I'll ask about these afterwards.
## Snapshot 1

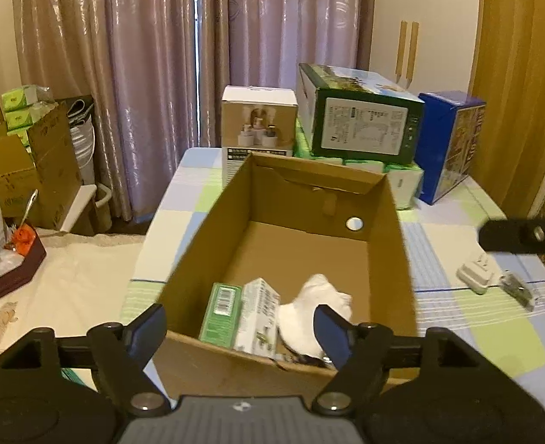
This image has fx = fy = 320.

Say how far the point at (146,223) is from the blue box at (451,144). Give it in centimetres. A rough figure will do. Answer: 161
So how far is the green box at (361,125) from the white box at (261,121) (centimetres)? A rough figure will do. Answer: 18
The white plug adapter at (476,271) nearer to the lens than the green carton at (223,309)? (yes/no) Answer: no
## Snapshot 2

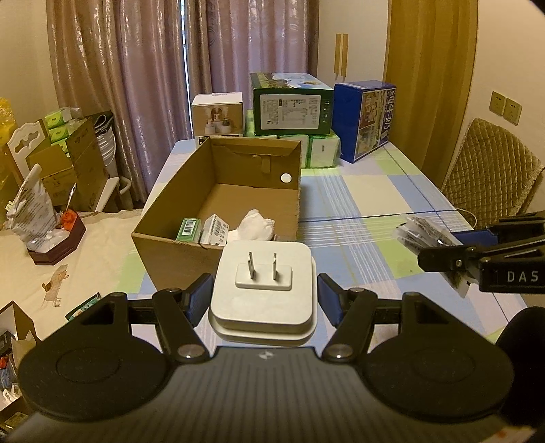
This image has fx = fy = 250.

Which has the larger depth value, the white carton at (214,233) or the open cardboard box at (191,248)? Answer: white carton
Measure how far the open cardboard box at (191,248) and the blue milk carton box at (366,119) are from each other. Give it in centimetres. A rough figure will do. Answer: 63
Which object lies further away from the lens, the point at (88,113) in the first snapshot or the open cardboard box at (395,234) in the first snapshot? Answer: point at (88,113) in the first snapshot
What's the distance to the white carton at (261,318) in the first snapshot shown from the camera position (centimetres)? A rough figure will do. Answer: 34
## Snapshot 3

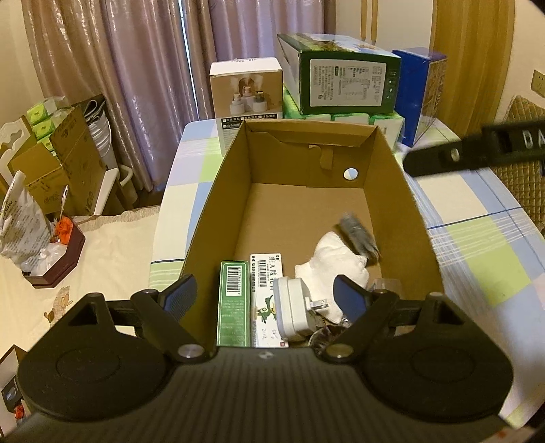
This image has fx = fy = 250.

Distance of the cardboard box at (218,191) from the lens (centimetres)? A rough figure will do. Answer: 28
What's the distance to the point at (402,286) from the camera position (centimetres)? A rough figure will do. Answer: 24
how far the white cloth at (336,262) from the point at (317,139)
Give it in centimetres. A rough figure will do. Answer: 20
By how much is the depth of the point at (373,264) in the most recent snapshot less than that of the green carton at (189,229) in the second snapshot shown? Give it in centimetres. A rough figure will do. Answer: 9
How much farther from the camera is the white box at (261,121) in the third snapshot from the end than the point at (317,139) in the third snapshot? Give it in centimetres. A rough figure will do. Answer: 17
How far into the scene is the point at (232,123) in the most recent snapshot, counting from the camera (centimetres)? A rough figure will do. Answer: 47
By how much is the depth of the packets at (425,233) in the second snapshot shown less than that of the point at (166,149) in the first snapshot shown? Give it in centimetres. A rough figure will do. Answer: 142
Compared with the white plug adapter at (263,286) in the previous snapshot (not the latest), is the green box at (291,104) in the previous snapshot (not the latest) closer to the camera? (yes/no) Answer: no
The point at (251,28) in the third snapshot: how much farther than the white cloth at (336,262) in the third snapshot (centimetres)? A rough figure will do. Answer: 80
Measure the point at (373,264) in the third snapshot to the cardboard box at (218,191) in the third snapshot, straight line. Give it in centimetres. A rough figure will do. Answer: 23
